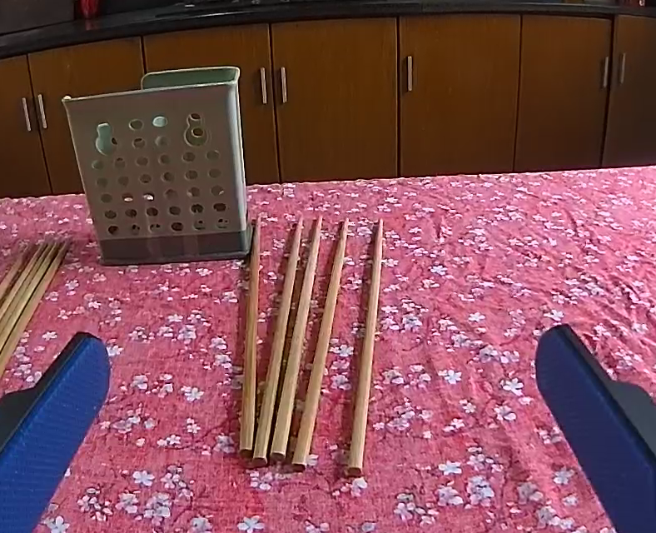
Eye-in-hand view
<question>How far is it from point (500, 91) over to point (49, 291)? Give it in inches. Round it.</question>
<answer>around 60 in</answer>
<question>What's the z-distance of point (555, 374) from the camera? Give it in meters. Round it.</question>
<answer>around 0.10 m</answer>
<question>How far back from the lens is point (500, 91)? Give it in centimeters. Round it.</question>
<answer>around 154 cm</answer>
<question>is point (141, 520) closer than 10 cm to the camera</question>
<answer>no</answer>
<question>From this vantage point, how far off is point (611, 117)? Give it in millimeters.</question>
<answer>around 1630 mm</answer>
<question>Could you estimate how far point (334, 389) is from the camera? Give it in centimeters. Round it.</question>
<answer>around 29 cm</answer>
